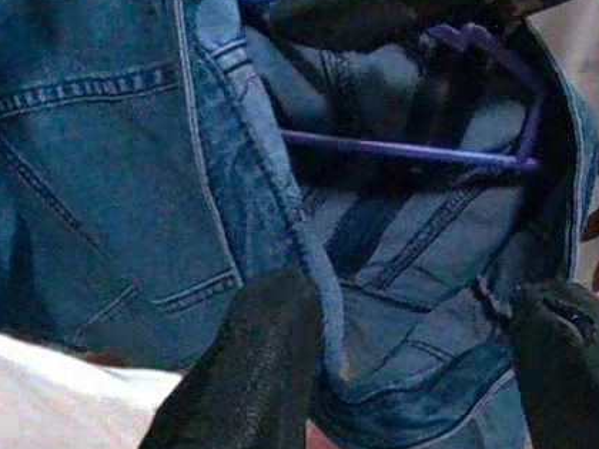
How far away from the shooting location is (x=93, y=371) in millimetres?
157

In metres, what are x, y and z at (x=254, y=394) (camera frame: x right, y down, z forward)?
(-0.005, 0.020, 0.067)

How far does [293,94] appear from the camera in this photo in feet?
0.857

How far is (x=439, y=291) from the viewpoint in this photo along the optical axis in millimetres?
294

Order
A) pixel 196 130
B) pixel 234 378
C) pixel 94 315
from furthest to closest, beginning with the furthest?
pixel 94 315, pixel 196 130, pixel 234 378

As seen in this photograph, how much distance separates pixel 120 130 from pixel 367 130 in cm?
10.9

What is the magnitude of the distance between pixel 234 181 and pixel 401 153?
8.1 centimetres

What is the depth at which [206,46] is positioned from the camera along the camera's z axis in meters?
0.230

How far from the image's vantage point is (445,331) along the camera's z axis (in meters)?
0.289

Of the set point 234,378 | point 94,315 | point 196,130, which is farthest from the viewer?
point 94,315

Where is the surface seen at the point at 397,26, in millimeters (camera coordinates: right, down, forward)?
(34, -68, 199)

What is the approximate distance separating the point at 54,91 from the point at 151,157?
0.049 m

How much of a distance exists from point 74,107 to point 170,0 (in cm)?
7.8

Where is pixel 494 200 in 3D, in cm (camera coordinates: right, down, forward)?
(9.4, -1.2, 27.4)

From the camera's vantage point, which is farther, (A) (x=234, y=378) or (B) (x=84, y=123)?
(B) (x=84, y=123)

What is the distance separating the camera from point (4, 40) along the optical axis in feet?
0.859

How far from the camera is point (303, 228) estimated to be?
0.241 meters

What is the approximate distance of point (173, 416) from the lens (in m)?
0.068

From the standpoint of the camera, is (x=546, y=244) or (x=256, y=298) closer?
(x=256, y=298)

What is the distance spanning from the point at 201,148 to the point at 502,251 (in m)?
0.155

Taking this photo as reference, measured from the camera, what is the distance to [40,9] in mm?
253

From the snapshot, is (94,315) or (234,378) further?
(94,315)

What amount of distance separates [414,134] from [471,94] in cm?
3.1
